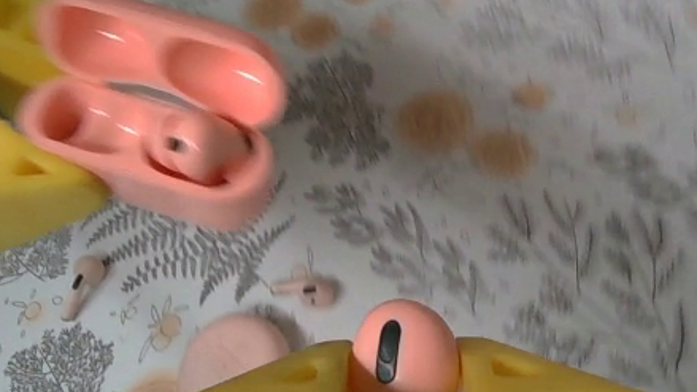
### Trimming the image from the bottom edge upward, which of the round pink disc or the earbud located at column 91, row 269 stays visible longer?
the earbud

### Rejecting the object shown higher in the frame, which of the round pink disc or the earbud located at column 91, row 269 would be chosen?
the round pink disc

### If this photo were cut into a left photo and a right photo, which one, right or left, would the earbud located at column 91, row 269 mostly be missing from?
right

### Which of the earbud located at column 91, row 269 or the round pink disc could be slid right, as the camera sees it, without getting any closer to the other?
the round pink disc

